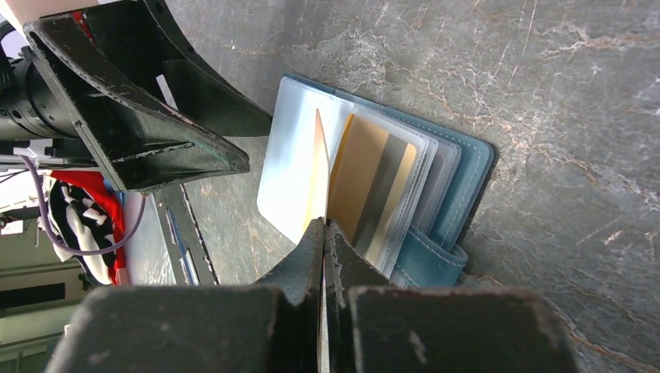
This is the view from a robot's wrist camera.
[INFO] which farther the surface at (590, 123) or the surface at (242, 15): surface at (242, 15)
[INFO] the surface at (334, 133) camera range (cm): 18.0
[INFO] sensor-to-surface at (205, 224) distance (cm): 38.1
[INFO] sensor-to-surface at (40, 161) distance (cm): 77.3
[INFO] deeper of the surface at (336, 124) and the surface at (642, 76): surface at (336, 124)
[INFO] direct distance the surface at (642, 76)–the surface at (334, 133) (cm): 12.1
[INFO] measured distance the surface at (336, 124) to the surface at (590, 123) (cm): 10.9
